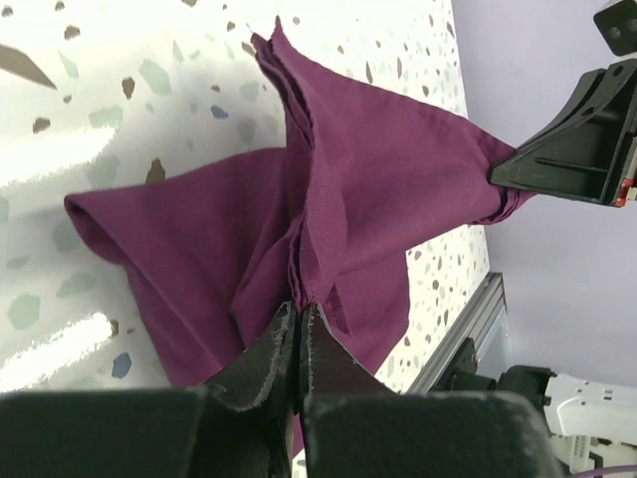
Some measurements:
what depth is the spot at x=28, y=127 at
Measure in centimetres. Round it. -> 21
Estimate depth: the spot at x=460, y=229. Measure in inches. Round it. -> 26
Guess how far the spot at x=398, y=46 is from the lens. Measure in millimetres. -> 497
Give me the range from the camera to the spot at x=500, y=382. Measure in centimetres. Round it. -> 55
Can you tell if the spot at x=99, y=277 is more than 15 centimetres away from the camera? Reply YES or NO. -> YES
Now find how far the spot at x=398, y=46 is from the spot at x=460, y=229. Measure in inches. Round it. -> 12
